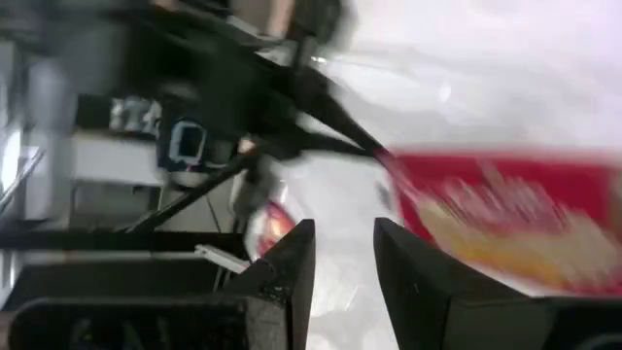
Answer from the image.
camera proximity the point at (130, 176) vs the point at (236, 110)	point at (236, 110)
distance from camera to the point at (32, 205) (cm)	402.1
larger camera distance the point at (236, 59) or the point at (34, 175)	point at (34, 175)
straight-line distance the point at (130, 176) to the point at (236, 59) (cm)	504.9
viewer distance to the point at (563, 156) (cm)	21.1
depth of the point at (479, 32) (cm)	27.6
dist the point at (32, 205) to the point at (479, 32) (cm)	534.1
